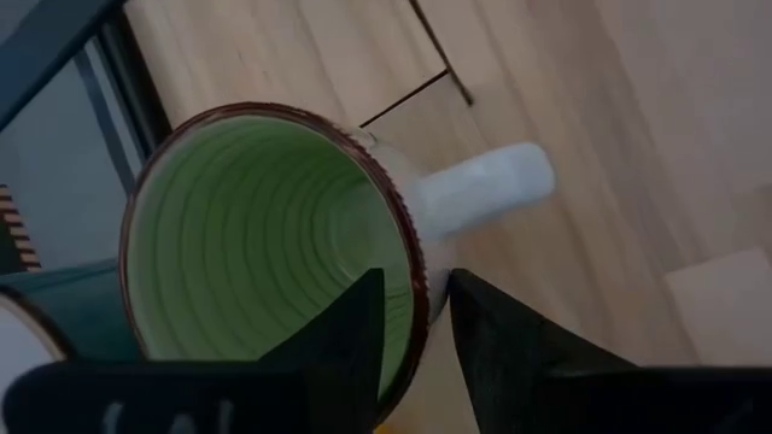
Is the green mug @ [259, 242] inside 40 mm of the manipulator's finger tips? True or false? False.
